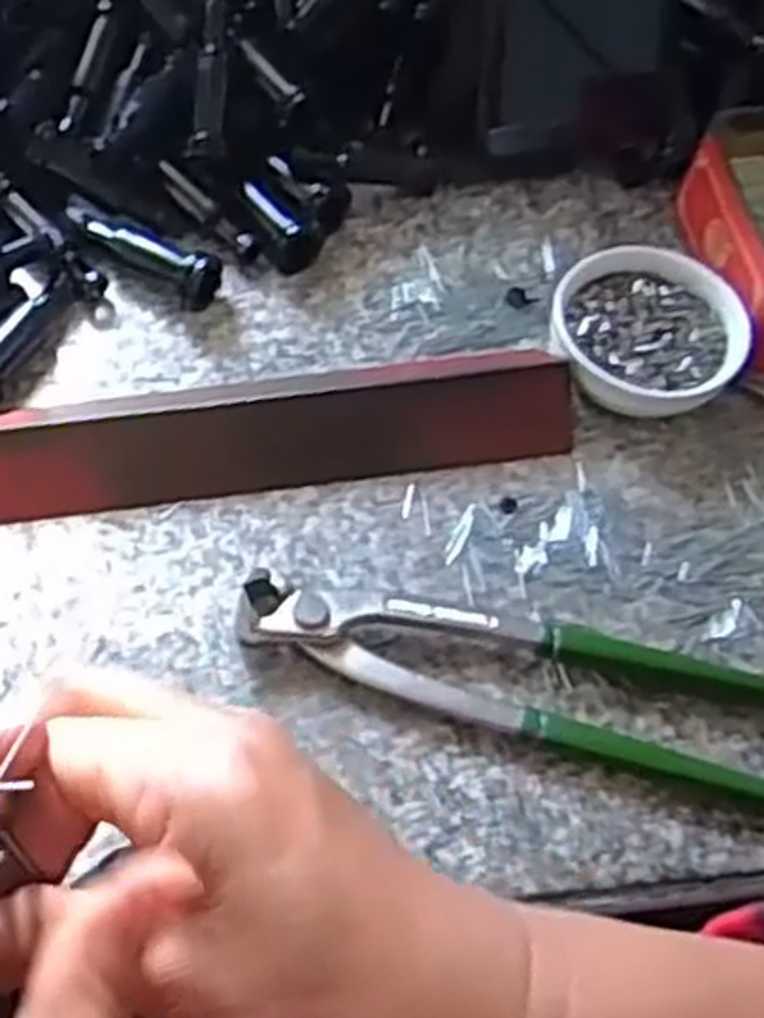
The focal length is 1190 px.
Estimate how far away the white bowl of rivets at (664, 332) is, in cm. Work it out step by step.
Opposite edges: (549, 332), (755, 332)
Actual size: about 8.1 cm
Apparent size = 755 - 549 = 206 px
Distance = focal length * actual size / apparent size = 1190 * 8.1 / 206 = 46.8 cm
